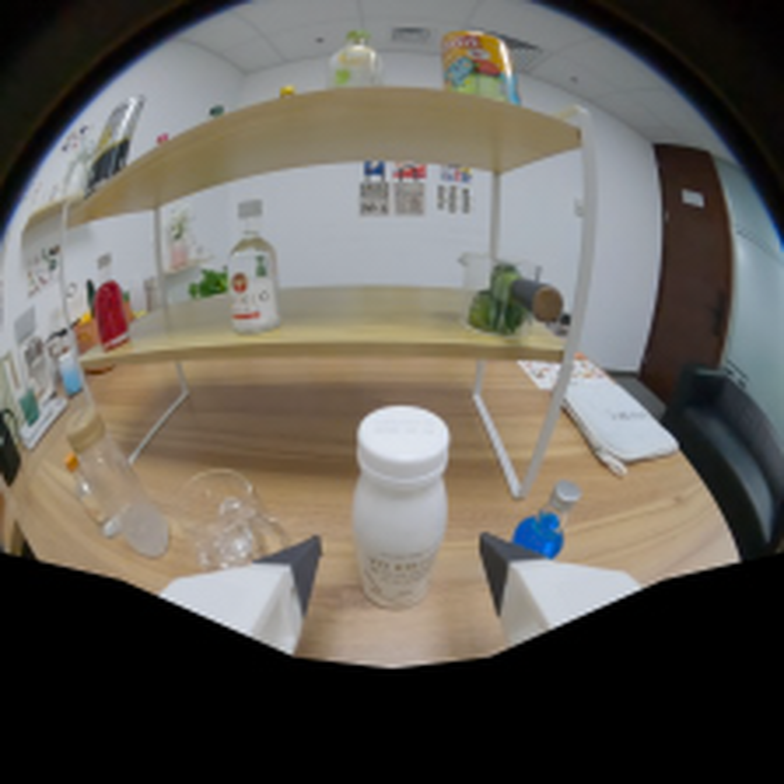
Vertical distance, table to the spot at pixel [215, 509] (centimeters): 4.4
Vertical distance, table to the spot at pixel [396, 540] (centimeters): 10.5
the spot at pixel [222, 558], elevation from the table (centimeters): 5.5
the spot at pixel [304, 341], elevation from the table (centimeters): 16.0
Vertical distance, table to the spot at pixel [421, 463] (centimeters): 15.0
